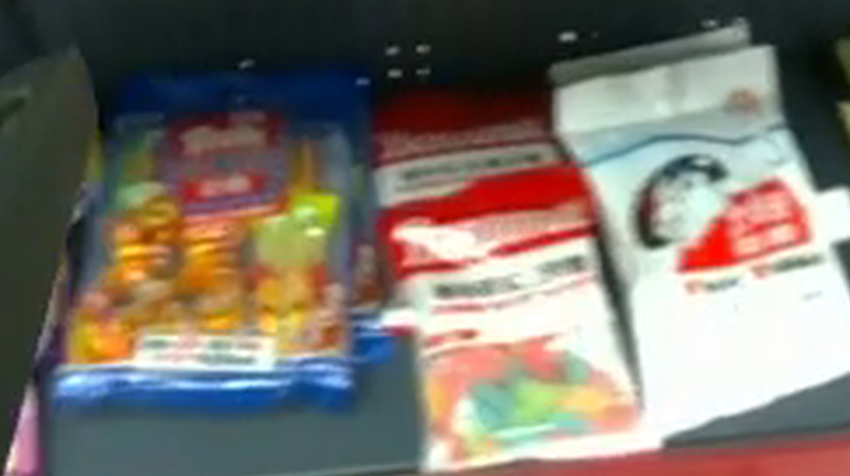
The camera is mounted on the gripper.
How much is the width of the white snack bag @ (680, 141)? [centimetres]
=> Approximately 12.5 cm.
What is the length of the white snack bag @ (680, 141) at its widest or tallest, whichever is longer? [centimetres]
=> Approximately 20.5 cm.
